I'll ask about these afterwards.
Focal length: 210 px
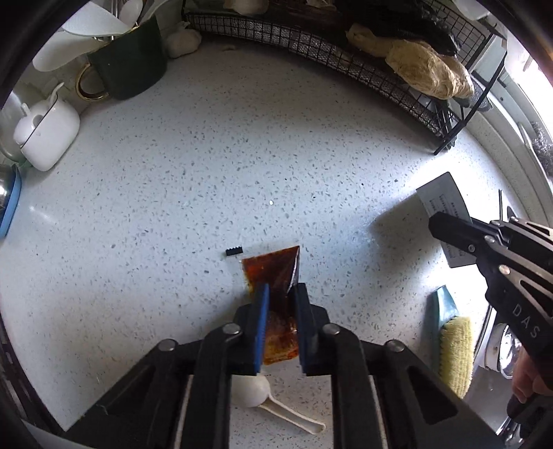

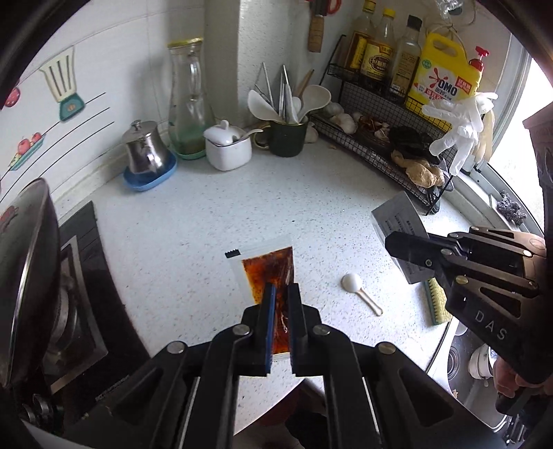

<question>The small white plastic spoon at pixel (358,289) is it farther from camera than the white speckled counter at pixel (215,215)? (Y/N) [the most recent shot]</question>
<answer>N</answer>
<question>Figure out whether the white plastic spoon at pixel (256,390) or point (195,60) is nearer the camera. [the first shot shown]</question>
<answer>When point (195,60) and the white plastic spoon at pixel (256,390) are compared by distance to the camera, the closer is the white plastic spoon at pixel (256,390).</answer>
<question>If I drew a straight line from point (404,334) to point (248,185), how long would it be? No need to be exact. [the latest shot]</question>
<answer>The distance separating point (404,334) and point (248,185) is roughly 38 cm.</answer>
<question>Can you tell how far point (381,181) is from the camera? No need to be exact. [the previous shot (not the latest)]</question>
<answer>The camera sees point (381,181) at a depth of 15 cm.</answer>
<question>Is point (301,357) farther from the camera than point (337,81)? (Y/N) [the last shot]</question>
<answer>N</answer>
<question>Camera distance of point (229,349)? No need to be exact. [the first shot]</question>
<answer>The camera is separated from point (229,349) by 7 cm.</answer>
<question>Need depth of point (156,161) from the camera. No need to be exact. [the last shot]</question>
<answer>Seen from the camera, point (156,161) lies at a depth of 35 cm.</answer>
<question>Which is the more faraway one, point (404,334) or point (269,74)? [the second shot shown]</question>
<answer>Of point (404,334) and point (269,74), the camera is farther from point (269,74).</answer>
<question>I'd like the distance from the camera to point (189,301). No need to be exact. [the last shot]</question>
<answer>Point (189,301) lies at roughly 26 cm from the camera.</answer>
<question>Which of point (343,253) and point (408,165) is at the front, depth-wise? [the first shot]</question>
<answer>Measured from the camera, the closer of point (343,253) and point (408,165) is point (343,253).</answer>
